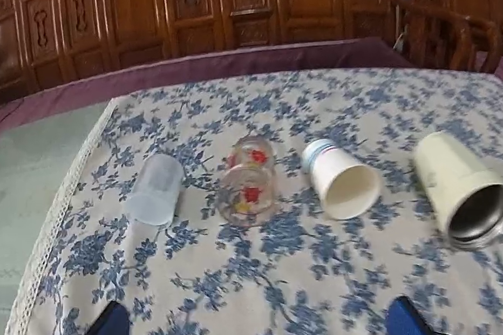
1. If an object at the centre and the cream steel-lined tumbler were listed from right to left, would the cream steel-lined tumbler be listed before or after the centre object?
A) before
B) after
A) before
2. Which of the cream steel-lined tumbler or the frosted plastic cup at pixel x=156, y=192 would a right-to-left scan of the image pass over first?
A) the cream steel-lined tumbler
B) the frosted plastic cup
A) the cream steel-lined tumbler
